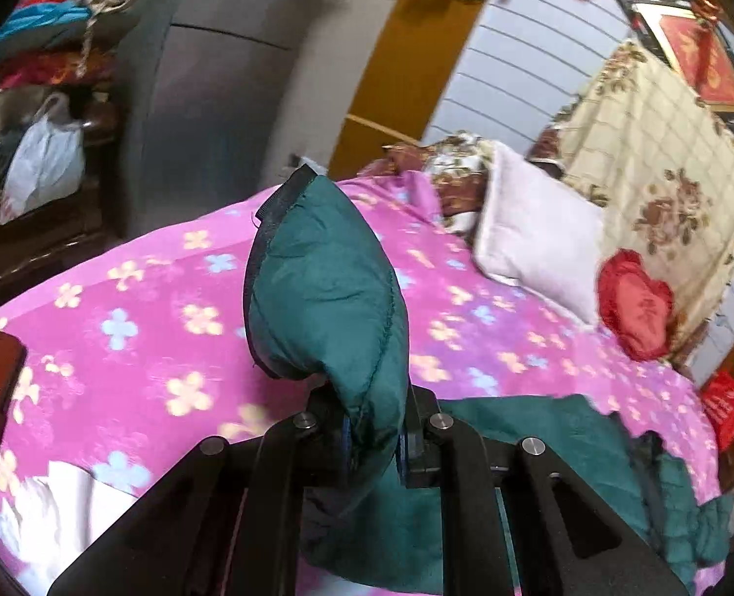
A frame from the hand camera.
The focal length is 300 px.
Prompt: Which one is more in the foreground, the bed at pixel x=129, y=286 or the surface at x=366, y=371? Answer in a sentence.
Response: Between the bed at pixel x=129, y=286 and the surface at x=366, y=371, the one that comes first in depth is the surface at x=366, y=371.

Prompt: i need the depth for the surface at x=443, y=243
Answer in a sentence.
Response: From the viewpoint of this photo, the surface at x=443, y=243 is 621 mm away.

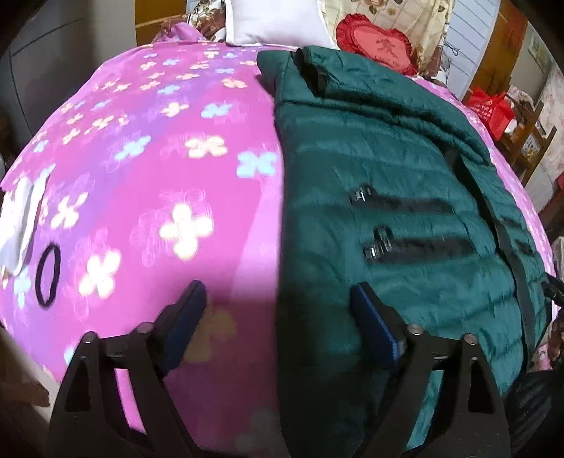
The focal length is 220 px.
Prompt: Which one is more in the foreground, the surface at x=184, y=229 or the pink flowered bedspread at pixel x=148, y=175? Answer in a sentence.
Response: Between the surface at x=184, y=229 and the pink flowered bedspread at pixel x=148, y=175, the one that comes first in depth is the surface at x=184, y=229.

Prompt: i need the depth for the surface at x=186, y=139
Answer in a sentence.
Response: From the viewpoint of this photo, the surface at x=186, y=139 is 192 mm away.

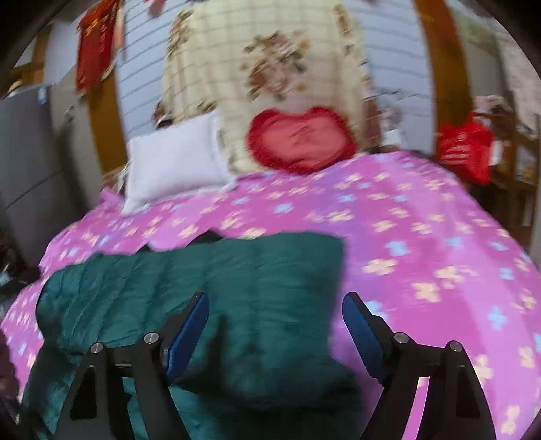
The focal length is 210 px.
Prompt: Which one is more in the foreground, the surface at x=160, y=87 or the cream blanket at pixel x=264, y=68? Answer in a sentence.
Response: Between the surface at x=160, y=87 and the cream blanket at pixel x=264, y=68, the one that comes first in depth is the cream blanket at pixel x=264, y=68.

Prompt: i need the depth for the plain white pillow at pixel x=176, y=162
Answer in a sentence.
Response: From the viewpoint of this photo, the plain white pillow at pixel x=176, y=162 is 639 mm away.

